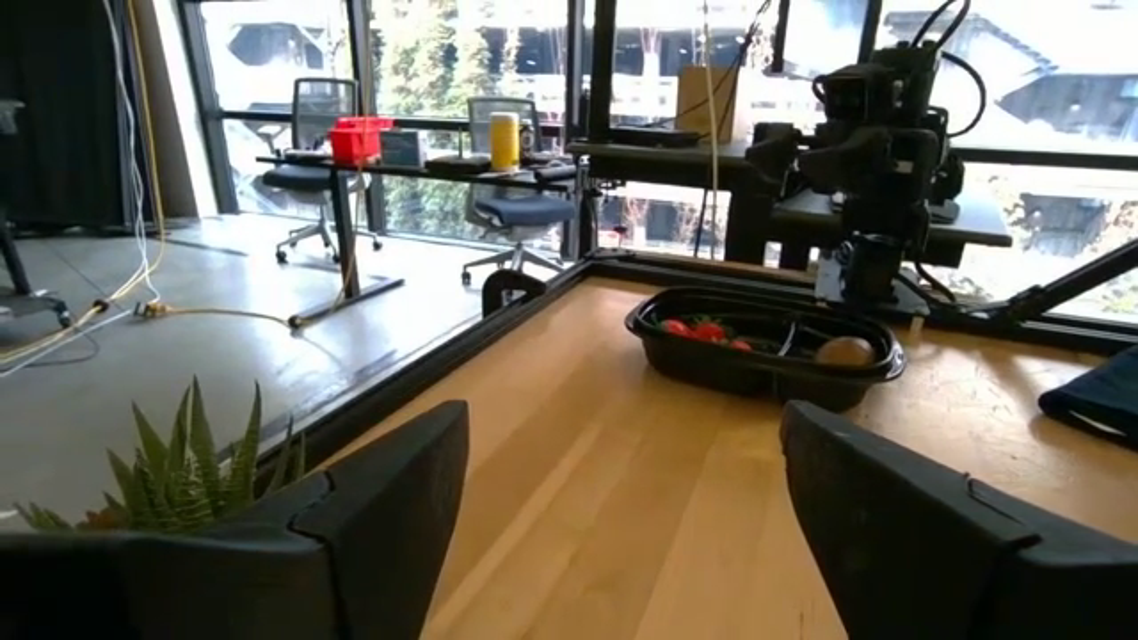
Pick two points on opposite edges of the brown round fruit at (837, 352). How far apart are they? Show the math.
Real size ≈ 4.5 cm
Endpoints: (817, 352), (873, 352)
Apparent size = 873 − 817 = 56 px
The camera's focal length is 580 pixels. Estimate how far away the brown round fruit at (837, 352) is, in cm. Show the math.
Distance = focal length × real size / apparent size = 580 × 4.5 / 56 = 46.6 cm
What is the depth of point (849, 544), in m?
0.083
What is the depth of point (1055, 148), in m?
2.638
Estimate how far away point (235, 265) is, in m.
3.273
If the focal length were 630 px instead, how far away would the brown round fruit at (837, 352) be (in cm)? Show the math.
Distance = focal length × real size / apparent size = 630 × 4.5 / 56 = 50.6 cm
